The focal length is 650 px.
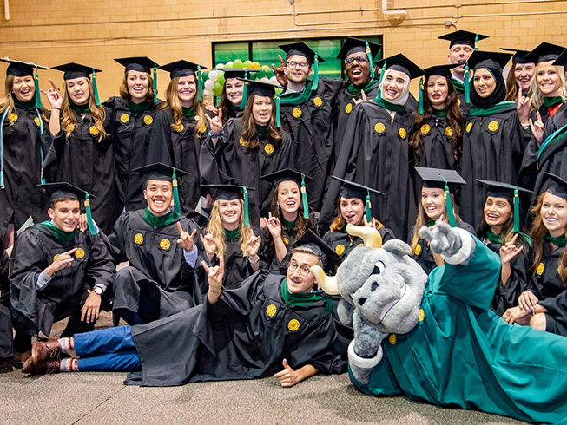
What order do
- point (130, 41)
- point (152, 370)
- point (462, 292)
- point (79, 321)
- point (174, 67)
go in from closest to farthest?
point (462, 292) < point (152, 370) < point (79, 321) < point (174, 67) < point (130, 41)

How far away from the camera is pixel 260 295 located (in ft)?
12.4

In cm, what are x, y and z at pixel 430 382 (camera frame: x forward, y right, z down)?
(322, 73, 85)

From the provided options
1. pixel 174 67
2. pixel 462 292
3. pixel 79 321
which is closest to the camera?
pixel 462 292

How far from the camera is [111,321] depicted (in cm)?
503

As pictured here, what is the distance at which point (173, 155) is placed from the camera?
5.55 meters

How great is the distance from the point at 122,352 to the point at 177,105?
240 cm

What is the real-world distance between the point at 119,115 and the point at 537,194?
347 cm

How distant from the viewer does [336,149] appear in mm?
5668

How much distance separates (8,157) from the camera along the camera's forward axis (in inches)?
214

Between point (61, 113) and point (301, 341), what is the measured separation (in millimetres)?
3066

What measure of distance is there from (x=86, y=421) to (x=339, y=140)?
10.9 ft

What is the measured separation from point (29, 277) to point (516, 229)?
298 centimetres

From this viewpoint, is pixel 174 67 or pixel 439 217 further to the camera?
pixel 174 67

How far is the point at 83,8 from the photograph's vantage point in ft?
42.5

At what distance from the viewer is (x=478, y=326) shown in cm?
310

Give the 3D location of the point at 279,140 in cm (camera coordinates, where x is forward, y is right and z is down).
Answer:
(511, -3, -57)

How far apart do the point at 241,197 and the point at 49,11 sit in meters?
10.5

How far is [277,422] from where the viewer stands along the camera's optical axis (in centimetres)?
313

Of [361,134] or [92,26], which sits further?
[92,26]

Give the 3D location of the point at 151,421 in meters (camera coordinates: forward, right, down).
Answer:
(3.17, -0.64, 1.02)

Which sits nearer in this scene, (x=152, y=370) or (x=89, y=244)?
(x=152, y=370)

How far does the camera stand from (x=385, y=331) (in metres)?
3.14
